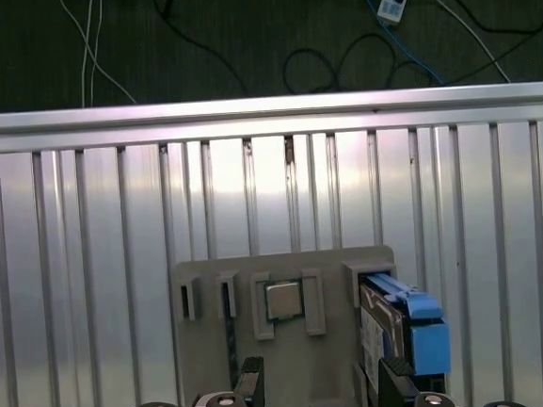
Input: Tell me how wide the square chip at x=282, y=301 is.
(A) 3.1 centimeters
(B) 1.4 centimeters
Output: (A)
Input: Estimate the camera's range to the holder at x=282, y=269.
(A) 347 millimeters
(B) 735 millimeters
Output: (A)
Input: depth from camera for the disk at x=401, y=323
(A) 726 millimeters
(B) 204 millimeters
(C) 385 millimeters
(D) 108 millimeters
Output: (B)
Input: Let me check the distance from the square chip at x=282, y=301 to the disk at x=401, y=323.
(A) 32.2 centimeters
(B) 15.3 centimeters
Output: (B)
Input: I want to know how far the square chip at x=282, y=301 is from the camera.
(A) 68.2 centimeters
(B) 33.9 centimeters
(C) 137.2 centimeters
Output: (B)
